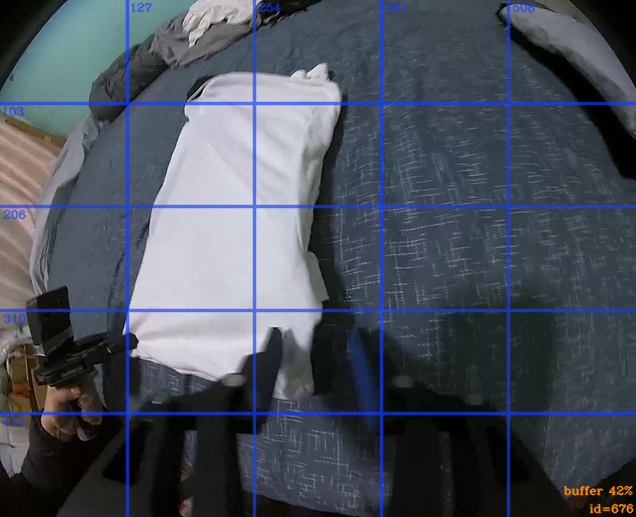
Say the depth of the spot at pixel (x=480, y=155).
15 cm
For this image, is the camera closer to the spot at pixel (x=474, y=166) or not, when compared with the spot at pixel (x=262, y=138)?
yes
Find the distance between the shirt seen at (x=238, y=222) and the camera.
19 cm
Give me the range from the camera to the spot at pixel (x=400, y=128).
18 cm
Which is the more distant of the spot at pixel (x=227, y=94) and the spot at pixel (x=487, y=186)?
the spot at pixel (x=227, y=94)
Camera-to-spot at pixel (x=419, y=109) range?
17 cm
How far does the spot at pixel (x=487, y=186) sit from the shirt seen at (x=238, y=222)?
19 cm
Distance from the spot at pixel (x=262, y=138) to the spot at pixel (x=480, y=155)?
19 cm
